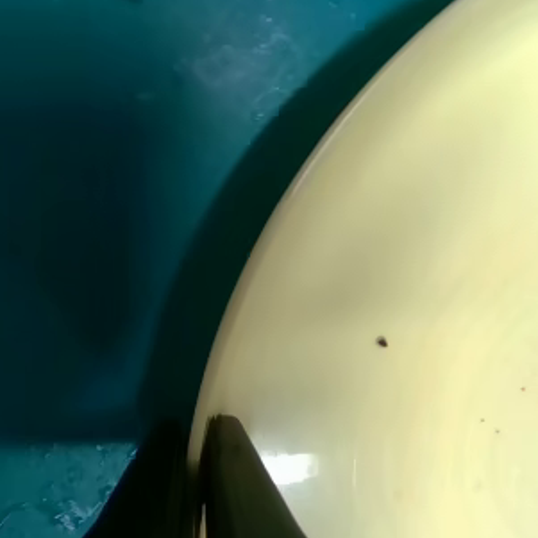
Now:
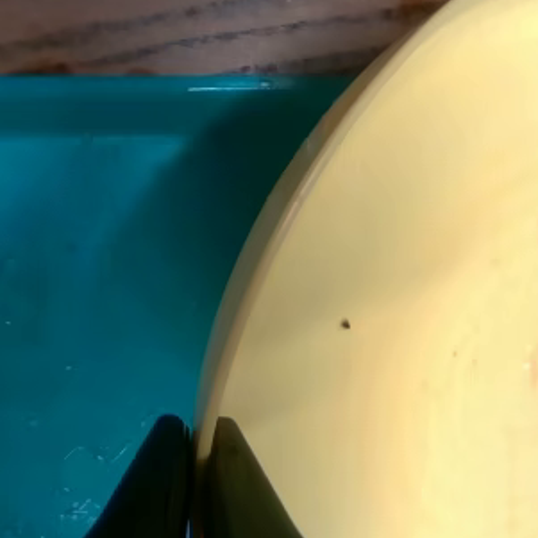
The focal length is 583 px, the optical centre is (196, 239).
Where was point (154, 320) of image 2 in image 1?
[142, 276]
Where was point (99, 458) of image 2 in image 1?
[60, 521]
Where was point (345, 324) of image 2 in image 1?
moved
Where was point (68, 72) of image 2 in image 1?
out of view
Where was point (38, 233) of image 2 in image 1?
out of view
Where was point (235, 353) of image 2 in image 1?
moved
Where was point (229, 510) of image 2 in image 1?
on the gripper
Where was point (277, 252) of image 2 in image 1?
moved
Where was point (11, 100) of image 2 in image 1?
out of view
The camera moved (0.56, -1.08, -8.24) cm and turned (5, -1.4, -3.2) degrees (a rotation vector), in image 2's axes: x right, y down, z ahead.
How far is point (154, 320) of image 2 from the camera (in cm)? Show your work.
Match in image 1: (142, 276)
Lens distortion: small
Corrected for the turn = (142, 276) rotated by (-5, 1.4, 3.2) degrees = (152, 325)
Disparity in y = 325 − 320 = 5 px, too small to triangulate
Depth by eye ≈ 17.7 cm
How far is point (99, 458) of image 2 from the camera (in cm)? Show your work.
Match in image 1: (60, 521)
Lens distortion: small
Corrected for the turn = (60, 521) rotated by (-5, 1.4, 3.2) degrees = (51, 577)
Disparity in y = 577 − 458 = 119 px
Pixels from centre = 577 − 239 = 338 px
Depth = (focal length × move down − pixels from centre × move ahead) ÷ disparity = (583 × (-1.08) − 338 × (-8.24)) ÷ 119 = (-629.64 − (-2785.12)) ÷ 119 = 2155.48 ÷ 119 = 18.1 cm
